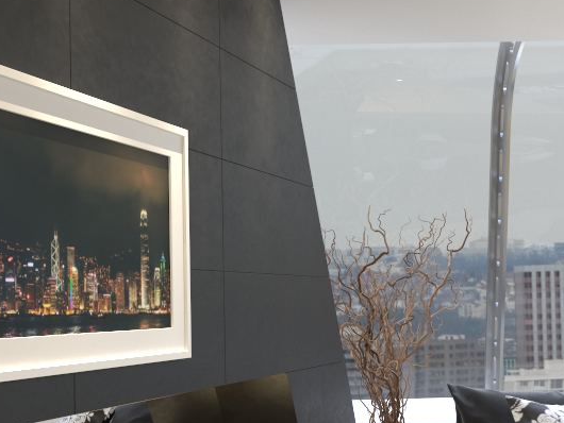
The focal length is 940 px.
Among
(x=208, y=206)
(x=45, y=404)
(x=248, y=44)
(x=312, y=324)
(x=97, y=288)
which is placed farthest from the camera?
(x=312, y=324)

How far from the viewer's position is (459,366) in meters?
6.72

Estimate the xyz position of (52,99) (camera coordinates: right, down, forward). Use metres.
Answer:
(-0.63, -0.31, 2.72)

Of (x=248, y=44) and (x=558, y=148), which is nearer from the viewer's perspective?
(x=248, y=44)

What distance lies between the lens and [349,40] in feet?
17.2

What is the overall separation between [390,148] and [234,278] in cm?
292

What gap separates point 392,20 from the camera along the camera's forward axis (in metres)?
4.86

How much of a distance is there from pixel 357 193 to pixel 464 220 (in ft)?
2.54

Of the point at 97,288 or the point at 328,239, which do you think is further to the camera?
the point at 328,239

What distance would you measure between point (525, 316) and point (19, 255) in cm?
478

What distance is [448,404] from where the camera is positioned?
6.55 metres

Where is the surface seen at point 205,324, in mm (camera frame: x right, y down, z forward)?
(-279, 419, 3507)

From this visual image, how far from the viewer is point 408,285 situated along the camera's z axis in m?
6.31

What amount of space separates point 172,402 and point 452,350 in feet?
10.5

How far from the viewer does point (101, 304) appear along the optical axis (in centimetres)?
288

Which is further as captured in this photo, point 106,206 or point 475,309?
point 475,309

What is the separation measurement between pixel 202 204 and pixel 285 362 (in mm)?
994

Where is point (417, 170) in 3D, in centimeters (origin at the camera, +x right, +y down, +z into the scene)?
(93, -28, 646)

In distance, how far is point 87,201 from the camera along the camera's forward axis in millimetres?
2856

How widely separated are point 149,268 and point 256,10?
1454 mm

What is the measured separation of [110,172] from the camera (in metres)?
2.98

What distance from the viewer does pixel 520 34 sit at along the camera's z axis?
16.7ft

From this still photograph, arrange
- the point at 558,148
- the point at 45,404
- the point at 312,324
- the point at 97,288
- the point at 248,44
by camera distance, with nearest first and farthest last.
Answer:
the point at 45,404
the point at 97,288
the point at 248,44
the point at 312,324
the point at 558,148
